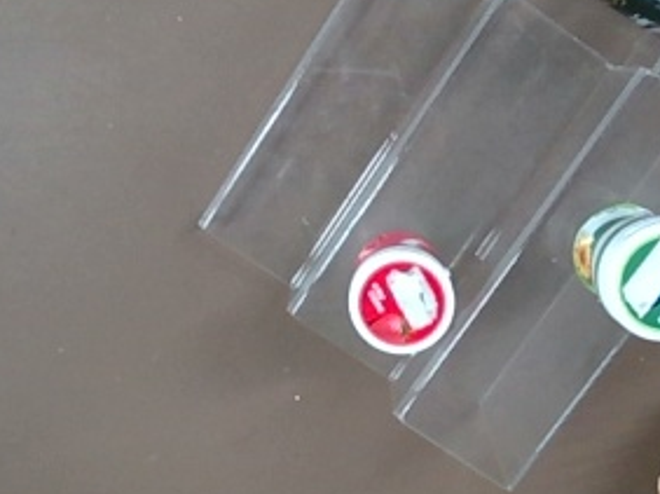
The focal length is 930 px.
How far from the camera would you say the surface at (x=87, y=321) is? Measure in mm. Approximately 639 mm.
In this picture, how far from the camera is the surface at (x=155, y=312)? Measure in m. Approximately 0.635 m.
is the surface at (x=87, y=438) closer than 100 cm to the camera Yes.
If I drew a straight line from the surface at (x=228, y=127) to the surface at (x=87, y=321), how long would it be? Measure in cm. Approximately 16.5 cm.
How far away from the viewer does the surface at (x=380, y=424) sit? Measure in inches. Approximately 25.2 in.
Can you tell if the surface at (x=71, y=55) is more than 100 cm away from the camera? No.
